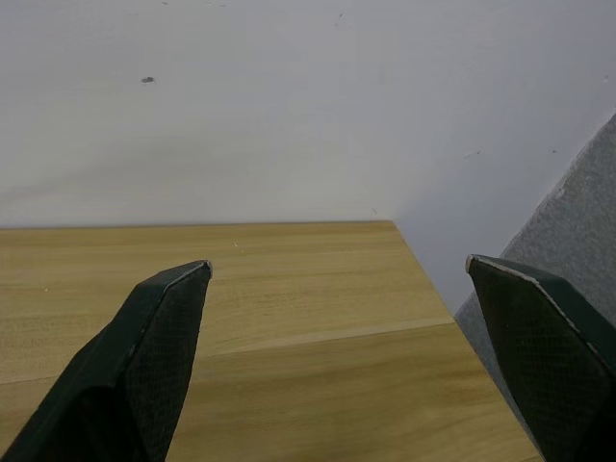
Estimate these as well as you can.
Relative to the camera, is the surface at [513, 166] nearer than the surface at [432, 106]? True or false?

false

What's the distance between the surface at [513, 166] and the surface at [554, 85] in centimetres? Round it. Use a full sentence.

The surface at [513, 166] and the surface at [554, 85] sit about 8 cm from each other.

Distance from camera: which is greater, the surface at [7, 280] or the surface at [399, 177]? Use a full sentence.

Looking at the surface at [7, 280] and the surface at [399, 177], the one further back is the surface at [399, 177].

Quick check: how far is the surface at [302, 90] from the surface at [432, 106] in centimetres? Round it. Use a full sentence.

The real-world distance between the surface at [302, 90] and the surface at [432, 106] is approximately 11 cm.

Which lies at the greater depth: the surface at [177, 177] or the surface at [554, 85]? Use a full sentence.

From the camera's viewpoint, the farther of the surface at [177, 177] and the surface at [554, 85] is the surface at [554, 85].

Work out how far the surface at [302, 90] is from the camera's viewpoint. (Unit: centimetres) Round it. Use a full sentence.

The surface at [302, 90] lies at roughly 25 cm from the camera.

